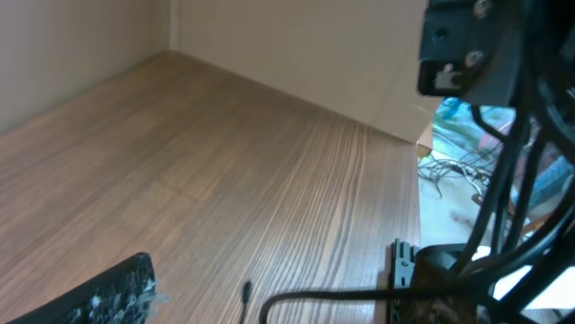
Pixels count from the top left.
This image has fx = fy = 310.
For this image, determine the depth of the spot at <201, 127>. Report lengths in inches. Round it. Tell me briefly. The camera sees the spot at <201, 127> at a depth of 27 inches.
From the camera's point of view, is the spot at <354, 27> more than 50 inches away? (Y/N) N
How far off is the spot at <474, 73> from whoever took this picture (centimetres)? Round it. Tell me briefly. The depth of the spot at <474, 73> is 15 centimetres.
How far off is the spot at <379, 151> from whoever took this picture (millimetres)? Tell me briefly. Measured from the camera, the spot at <379, 151> is 798 millimetres away.
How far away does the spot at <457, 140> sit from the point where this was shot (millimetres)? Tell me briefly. The distance between the lens and the spot at <457, 140> is 2560 millimetres.
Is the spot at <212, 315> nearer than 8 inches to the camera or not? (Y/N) N
